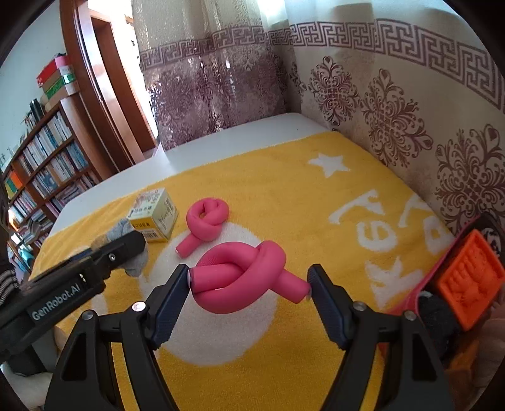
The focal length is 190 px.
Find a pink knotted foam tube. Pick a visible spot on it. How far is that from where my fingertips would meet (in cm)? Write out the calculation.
Where the fingertips would meet: pixel (250, 269), depth ≈ 12.9 cm
Pink knotted foam tube: pixel (232, 274), depth ≈ 10.6 cm
Ahead = object depth - fingertip depth = 10.6 - 12.9 = -2.3 cm
Right of the fingertips ≈ -1.0 cm
Down from the fingertips ≈ -0.4 cm
Total distance = √(ahead² + right² + down²) = √((-2.3)² + (-1.0)² + (-0.4)²) = 2.5 cm
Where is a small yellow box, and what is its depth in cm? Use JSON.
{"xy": [153, 214], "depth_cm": 19.4}
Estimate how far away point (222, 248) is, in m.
0.114
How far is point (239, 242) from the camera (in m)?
0.117
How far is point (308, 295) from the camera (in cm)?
10.9
